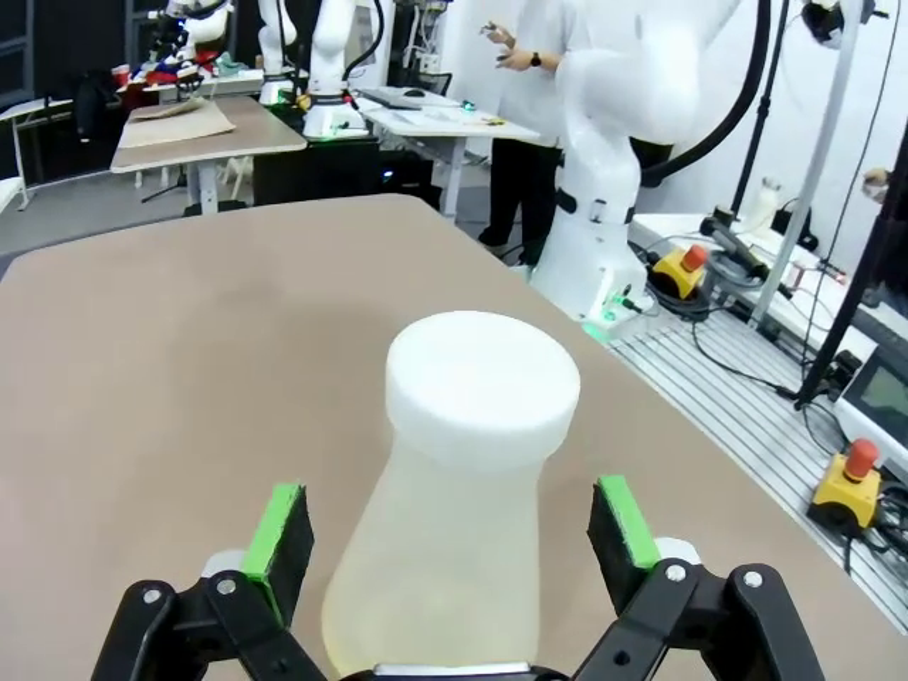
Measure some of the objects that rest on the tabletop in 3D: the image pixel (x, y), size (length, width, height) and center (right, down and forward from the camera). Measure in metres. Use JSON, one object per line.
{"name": "white plastic bottle", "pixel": [440, 566], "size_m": [0.067, 0.062, 0.172], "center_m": [-0.010, 0.084, 0.162]}

